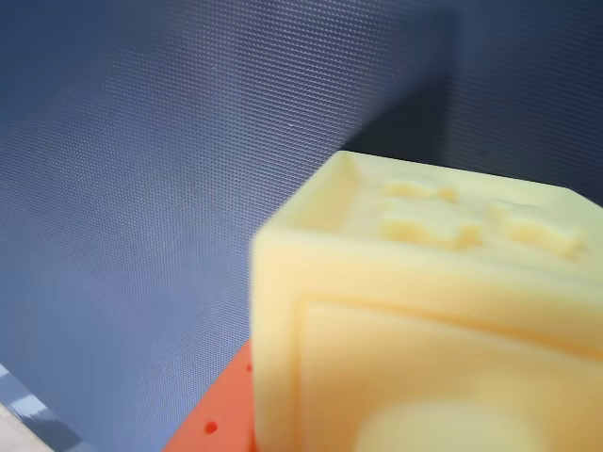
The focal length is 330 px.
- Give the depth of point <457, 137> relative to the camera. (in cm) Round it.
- roughly 12 cm
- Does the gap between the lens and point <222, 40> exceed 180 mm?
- no
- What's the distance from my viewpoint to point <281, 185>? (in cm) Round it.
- roughly 14 cm
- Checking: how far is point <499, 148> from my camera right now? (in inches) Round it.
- roughly 5 in
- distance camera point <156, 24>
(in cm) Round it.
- roughly 13 cm
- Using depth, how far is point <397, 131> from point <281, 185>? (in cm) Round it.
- roughly 5 cm
